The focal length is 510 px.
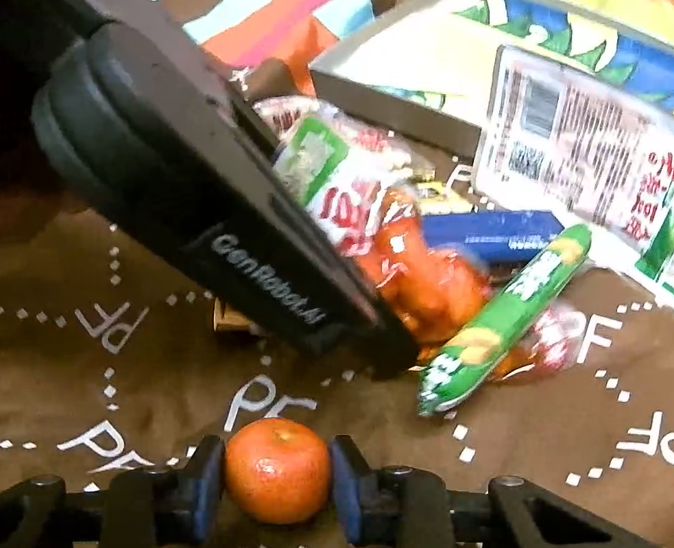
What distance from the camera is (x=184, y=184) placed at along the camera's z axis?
0.078 metres

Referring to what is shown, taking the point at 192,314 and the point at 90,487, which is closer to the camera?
the point at 90,487

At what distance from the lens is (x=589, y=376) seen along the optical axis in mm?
191

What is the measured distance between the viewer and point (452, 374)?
0.515 feet

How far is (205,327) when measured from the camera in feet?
0.708

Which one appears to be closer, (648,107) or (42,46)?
(42,46)

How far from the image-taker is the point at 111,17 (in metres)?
0.080

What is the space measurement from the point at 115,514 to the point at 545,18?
53.7cm

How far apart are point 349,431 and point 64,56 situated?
0.150 m

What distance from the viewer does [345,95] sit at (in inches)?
14.53

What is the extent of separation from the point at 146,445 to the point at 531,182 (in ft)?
0.809

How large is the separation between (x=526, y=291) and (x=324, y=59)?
0.285 metres

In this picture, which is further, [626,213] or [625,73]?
[625,73]

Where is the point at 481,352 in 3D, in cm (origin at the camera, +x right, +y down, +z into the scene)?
(4.8, 2.5, 16.2)

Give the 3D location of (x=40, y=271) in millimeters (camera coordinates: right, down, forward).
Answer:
(-139, -4, 214)

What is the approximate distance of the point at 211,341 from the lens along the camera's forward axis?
21.2 cm

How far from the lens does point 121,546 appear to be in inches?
2.37

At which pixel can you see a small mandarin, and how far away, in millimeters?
(277, 470), 120 millimeters
